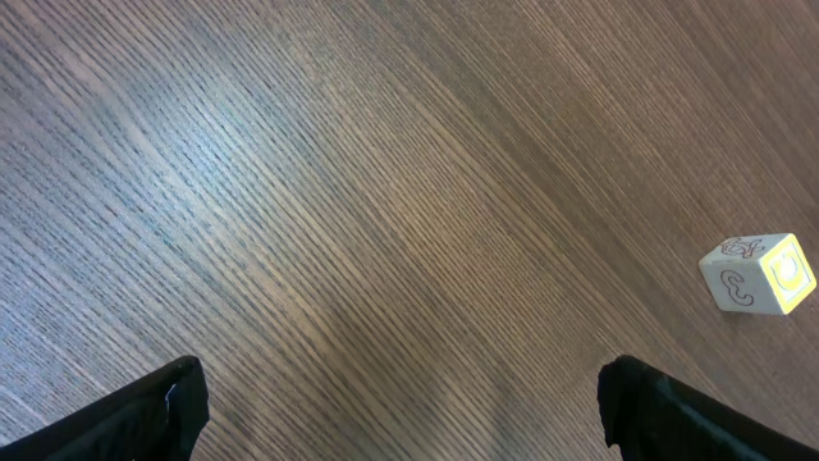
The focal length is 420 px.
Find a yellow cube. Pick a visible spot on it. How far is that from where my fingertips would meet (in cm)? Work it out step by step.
Where the fingertips would meet: pixel (407, 379), depth ≈ 9.5 cm
Yellow cube: pixel (758, 273), depth ≈ 19.5 cm
Ahead = object depth − fingertip depth = 19.5 − 9.5 = 10.0 cm
Right of the fingertips ≈ 16.6 cm
Down from the fingertips ≈ -1.4 cm
Total distance = √(ahead² + right² + down²) = √(10.0² + 16.6² + (-1.4)²) = 19.4 cm
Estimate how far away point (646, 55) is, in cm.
23.3
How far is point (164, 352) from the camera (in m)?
0.141
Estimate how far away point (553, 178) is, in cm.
20.2
